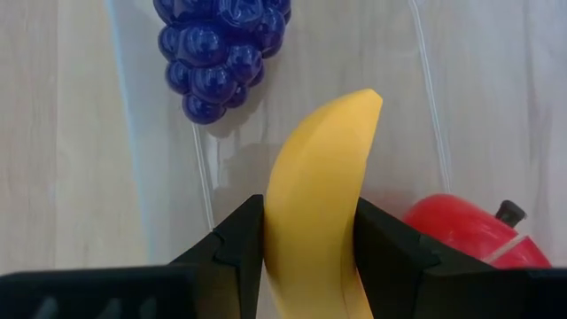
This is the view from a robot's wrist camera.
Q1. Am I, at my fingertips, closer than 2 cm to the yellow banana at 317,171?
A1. No

